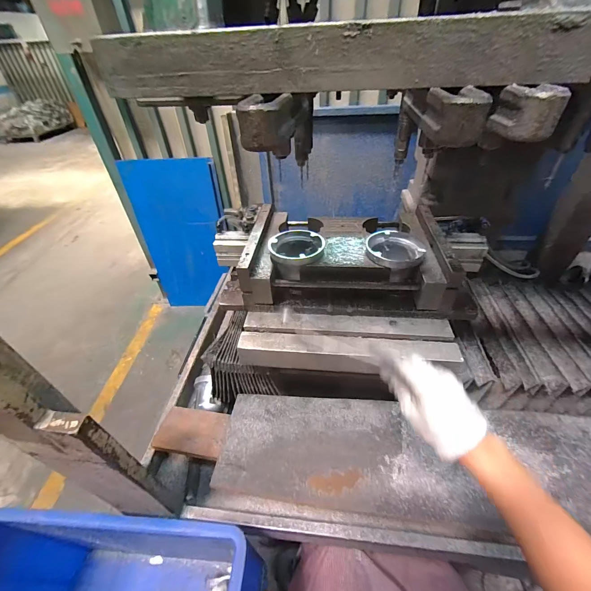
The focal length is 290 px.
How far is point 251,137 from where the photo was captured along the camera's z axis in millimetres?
199

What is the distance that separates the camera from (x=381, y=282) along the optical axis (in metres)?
0.470

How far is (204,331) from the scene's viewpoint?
773 millimetres

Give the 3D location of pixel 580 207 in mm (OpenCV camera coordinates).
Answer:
(730, -226, 745)

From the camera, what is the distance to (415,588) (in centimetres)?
51.0

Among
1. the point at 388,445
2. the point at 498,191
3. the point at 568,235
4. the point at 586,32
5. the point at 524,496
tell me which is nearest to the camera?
the point at 586,32

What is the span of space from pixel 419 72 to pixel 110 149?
145.5 centimetres

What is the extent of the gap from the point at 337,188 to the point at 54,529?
1.057 metres

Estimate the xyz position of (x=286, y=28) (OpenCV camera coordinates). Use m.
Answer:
(-0.006, -0.184, 0.201)

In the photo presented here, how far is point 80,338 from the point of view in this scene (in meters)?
1.510

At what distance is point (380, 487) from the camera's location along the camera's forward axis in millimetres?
446

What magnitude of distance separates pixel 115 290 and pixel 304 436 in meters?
1.750

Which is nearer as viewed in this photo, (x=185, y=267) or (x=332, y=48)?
(x=332, y=48)

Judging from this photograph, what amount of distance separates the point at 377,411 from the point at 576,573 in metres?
0.310

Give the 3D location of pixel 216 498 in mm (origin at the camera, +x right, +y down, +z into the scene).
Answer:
(-147, 377, 538)

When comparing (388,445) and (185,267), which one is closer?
(388,445)

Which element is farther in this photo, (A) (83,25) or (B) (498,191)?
(A) (83,25)

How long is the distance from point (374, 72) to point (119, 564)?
0.889 meters

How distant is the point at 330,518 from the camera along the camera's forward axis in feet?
1.667

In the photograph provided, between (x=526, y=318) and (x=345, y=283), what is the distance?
398 millimetres

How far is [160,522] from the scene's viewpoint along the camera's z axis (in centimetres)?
42.6

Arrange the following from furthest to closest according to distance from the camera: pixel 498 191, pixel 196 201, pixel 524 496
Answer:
pixel 196 201
pixel 498 191
pixel 524 496

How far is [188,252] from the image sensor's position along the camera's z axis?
5.019 ft
